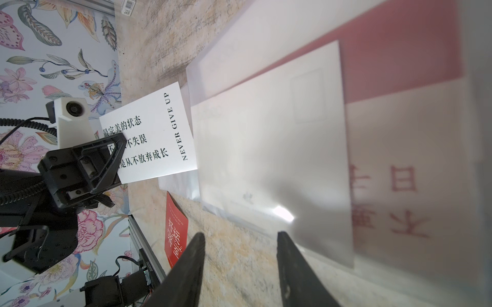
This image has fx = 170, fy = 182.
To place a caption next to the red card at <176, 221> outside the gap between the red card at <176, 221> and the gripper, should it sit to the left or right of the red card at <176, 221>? left
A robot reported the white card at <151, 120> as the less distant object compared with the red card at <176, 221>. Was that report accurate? yes
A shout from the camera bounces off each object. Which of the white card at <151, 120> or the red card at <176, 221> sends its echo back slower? the red card
